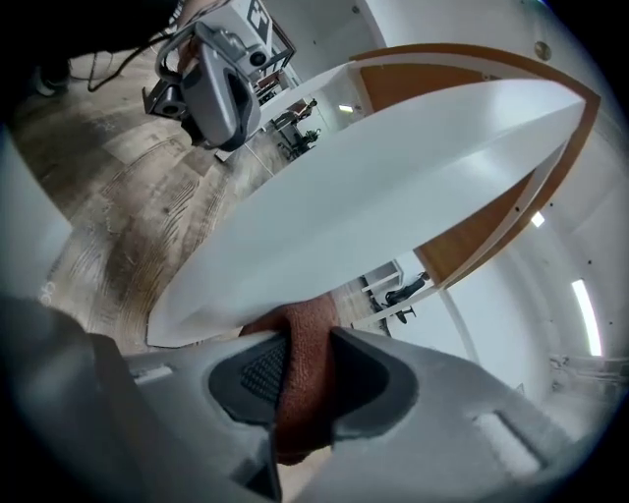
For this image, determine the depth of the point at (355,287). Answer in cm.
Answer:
196.0 cm.
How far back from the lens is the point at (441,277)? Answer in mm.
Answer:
804 mm.
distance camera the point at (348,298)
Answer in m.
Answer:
1.362 m.
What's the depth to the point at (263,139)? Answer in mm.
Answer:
1626 mm.
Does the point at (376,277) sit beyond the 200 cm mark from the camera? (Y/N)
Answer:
Y.
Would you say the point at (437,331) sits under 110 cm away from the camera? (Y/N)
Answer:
N.
